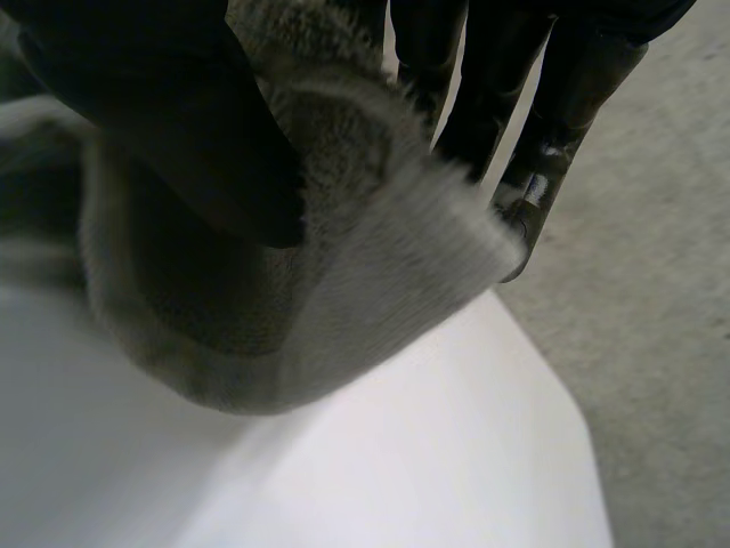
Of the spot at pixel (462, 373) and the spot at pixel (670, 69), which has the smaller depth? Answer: spot at pixel (462, 373)
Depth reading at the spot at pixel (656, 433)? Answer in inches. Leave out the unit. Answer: 24.6
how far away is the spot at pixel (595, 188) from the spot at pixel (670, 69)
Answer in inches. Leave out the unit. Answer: 6.2
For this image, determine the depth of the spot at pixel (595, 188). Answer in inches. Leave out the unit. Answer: 23.2
